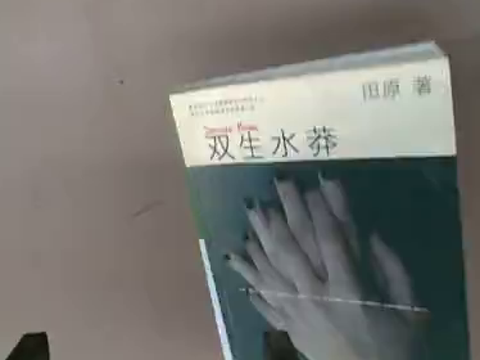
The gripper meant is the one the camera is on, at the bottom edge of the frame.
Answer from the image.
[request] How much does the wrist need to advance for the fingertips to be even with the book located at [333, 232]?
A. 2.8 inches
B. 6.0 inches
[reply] B
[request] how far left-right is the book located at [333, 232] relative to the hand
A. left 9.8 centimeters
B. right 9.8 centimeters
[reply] B
